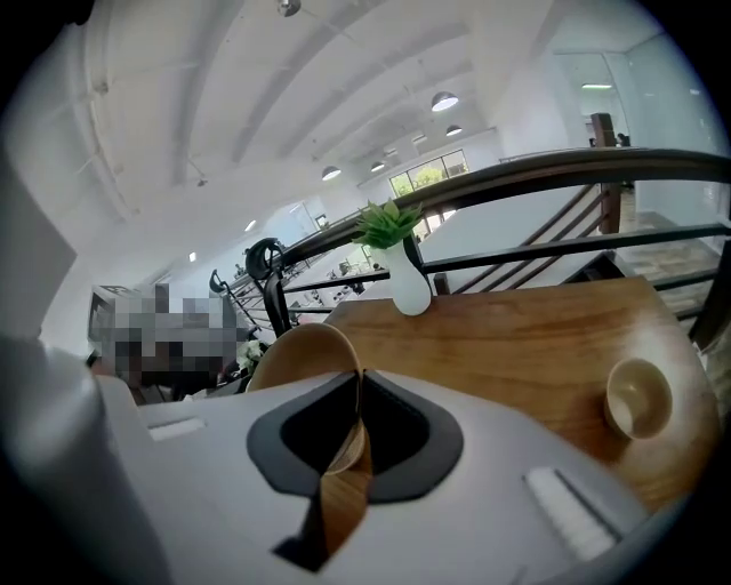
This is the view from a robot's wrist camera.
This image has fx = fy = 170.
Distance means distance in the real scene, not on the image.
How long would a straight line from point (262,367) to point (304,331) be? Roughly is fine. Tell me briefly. approx 2 inches
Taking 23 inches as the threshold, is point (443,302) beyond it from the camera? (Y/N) N
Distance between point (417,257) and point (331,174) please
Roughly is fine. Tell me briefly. ~182 inches
